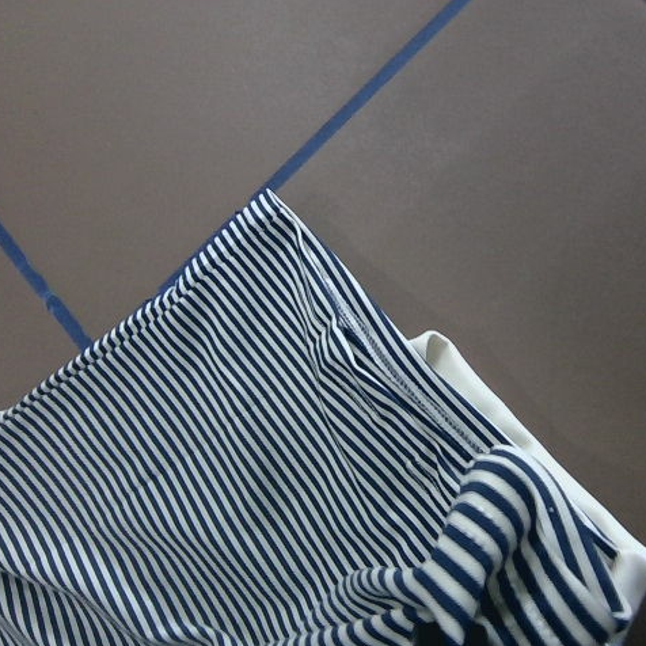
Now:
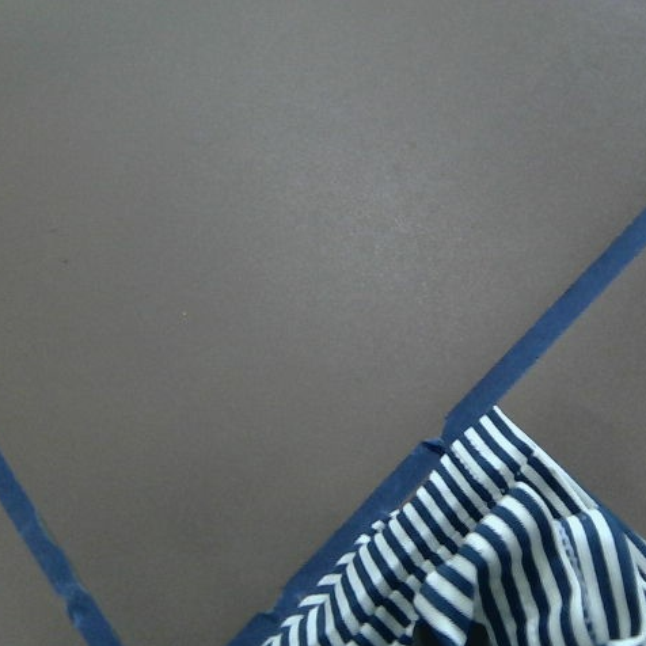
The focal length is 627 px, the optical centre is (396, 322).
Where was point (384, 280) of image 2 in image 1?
[225, 122]
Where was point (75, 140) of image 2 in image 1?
[39, 30]
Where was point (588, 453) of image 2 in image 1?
[320, 215]
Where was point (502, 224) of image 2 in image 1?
[295, 88]
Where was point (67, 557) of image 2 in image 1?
[44, 279]
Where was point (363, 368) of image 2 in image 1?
[208, 173]
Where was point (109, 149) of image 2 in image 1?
[61, 37]
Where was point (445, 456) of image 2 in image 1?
[242, 215]
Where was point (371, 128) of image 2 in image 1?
[226, 24]
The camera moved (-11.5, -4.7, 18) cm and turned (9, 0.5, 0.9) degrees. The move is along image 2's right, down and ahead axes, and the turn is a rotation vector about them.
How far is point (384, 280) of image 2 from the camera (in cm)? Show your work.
Match in image 1: (225, 122)
Lens distortion: small
Corrected for the turn = (225, 122) rotated by (-9, -0.5, -0.9) degrees = (223, 228)
Parallax in x = 223 - 384 = -161 px
Pixels from centre = 223 - 396 = -173 px
Depth = (focal length * move right - pixels from centre * move ahead) / parallax = (627 * (-11.5) - (-173) * 18) / (-161) = (-7210.5 - (-3114)) / (-161) = -4096.5 / (-161) = 25.4 cm
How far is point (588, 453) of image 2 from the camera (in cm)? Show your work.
Match in image 1: (320, 215)
Lens distortion: small
Corrected for the turn = (320, 215) rotated by (-9, -0.5, -0.9) degrees = (315, 316)
Parallax in x = 315 - 588 = -273 px
Pixels from centre = 315 - 396 = -81 px
Depth = (focal length * move right - pixels from centre * move ahead) / parallax = (627 * (-11.5) - (-81) * 18) / (-273) = (-7210.5 - (-1458)) / (-273) = -5752.5 / (-273) = 21.1 cm
